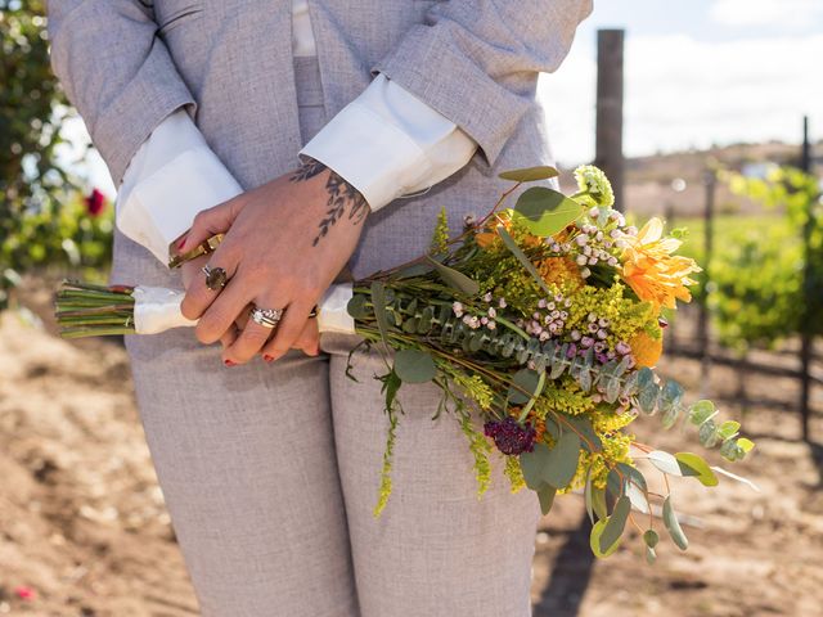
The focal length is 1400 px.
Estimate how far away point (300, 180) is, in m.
0.996
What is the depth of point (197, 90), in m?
1.094
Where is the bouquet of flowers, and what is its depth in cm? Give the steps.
Pixel: (515, 346)
Edges: (67, 284), (751, 444)
Apparent size = sqrt((751 - 67)**2 + (444 - 284)**2) = 702 px
Real size ~ 50.3 cm
Distance from the camera = focal length * real size / apparent size = 1400 * 50.3 / 702 = 100.3 cm
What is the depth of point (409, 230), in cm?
105.4
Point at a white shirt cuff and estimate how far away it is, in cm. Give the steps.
Pixel: (390, 144)
Edges: (310, 140), (476, 148)
Apparent size = sqrt((476 - 310)**2 + (148 - 140)**2) = 166 px
Real size ~ 12.0 cm
Distance from the camera = focal length * real size / apparent size = 1400 * 12.0 / 166 = 101.2 cm
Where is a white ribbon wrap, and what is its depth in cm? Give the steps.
Pixel: (170, 316)
Edges: (134, 311), (347, 311)
Apparent size = 347 - 134 = 213 px
Real size ~ 15.7 cm
Distance from the camera = focal length * real size / apparent size = 1400 * 15.7 / 213 = 103.2 cm
